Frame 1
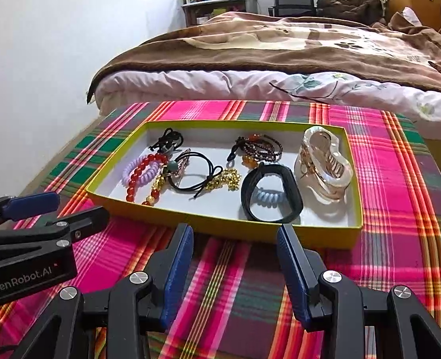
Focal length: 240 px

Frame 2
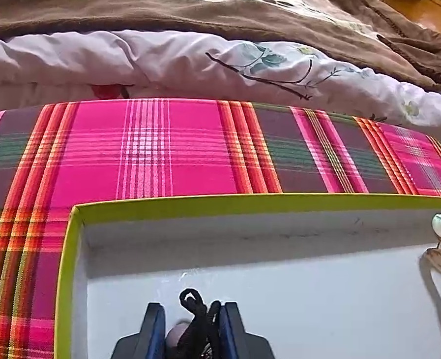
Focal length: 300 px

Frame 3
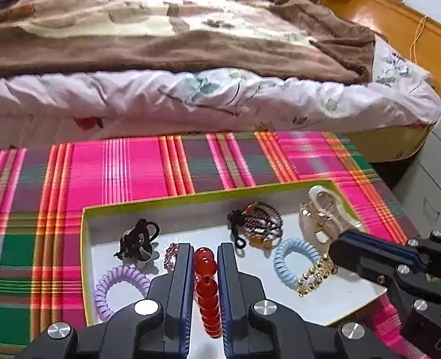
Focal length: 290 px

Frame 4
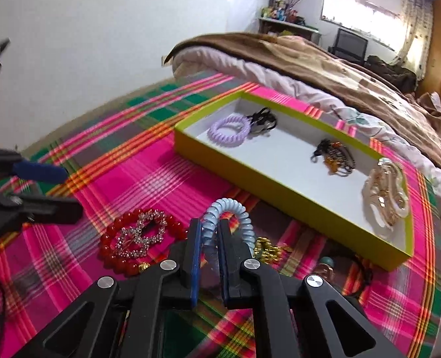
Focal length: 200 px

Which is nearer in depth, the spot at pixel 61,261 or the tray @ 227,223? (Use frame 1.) spot at pixel 61,261
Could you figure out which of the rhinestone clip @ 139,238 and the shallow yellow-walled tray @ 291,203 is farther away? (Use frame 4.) shallow yellow-walled tray
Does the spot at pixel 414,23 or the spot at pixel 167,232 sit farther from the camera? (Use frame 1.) spot at pixel 414,23
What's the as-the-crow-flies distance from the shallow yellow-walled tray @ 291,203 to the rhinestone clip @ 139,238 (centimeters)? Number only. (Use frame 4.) 12.8
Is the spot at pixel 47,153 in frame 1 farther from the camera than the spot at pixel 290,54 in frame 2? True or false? true
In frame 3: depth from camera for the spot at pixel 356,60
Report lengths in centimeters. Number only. 102.2
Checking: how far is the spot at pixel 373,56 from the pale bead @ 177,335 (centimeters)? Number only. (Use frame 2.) 87.0
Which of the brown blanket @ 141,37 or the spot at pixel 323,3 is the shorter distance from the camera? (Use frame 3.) brown blanket @ 141,37
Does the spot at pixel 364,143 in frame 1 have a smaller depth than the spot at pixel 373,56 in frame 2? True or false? true
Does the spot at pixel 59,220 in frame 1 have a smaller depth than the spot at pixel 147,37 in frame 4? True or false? true
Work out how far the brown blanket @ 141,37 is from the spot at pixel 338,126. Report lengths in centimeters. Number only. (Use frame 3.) 63.6
